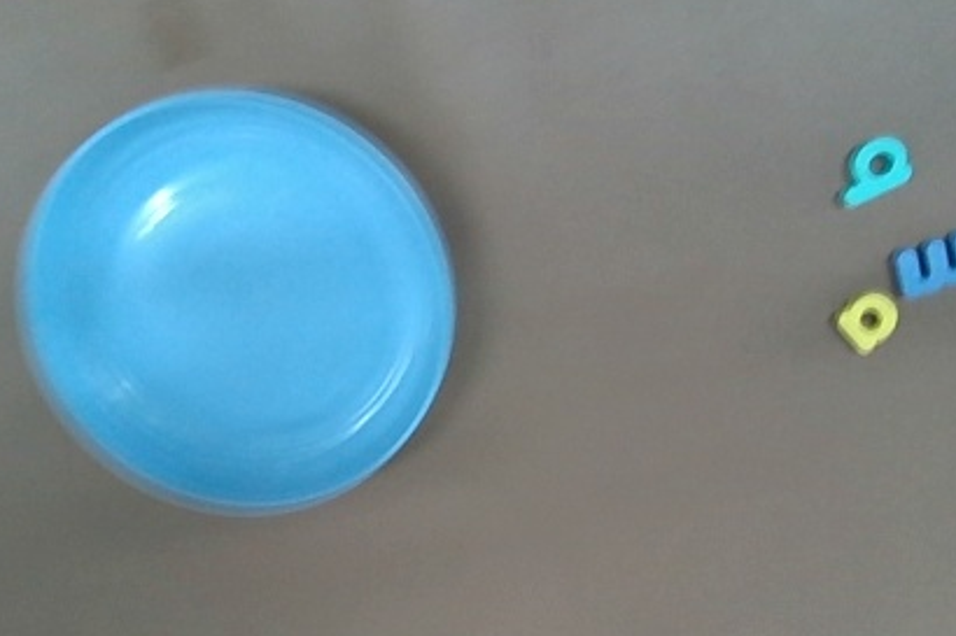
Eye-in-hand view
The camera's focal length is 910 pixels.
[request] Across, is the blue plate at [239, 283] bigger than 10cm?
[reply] Yes
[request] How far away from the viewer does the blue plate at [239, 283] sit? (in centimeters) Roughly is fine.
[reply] 43cm
